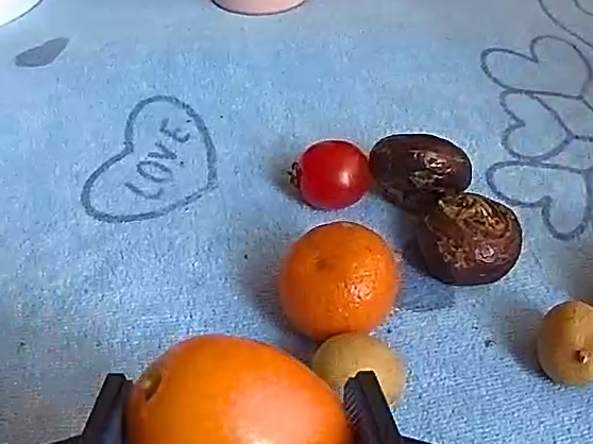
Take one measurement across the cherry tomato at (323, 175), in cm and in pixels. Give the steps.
Real size ≈ 3.1 cm
Edge pixels: (293, 175), (370, 175)
Size in pixels = 370 - 293 = 77 px
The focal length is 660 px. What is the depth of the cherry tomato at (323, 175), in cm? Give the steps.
Depth = focal length * real size / size in pixels = 660 * 3.1 / 77 = 26.6 cm
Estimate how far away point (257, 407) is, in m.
0.099
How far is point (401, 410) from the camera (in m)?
0.200
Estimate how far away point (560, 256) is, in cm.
24.2
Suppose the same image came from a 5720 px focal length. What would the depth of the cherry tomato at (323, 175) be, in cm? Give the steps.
Depth = focal length * real size / size in pixels = 5720 * 3.1 / 77 = 230.3 cm
